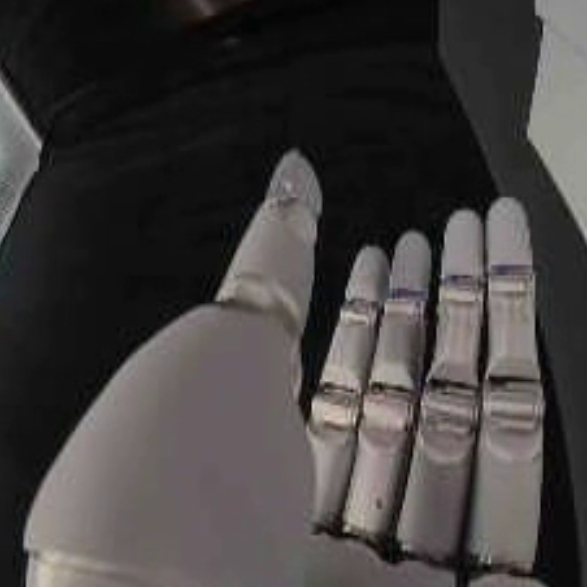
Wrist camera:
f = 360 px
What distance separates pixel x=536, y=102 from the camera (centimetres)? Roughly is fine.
30 centimetres
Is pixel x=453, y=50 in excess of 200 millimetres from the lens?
Yep
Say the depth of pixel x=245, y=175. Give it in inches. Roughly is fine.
41 inches
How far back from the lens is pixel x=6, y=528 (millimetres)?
698 millimetres
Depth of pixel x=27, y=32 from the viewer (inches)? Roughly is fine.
44 inches
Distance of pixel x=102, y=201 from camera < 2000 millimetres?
Yep
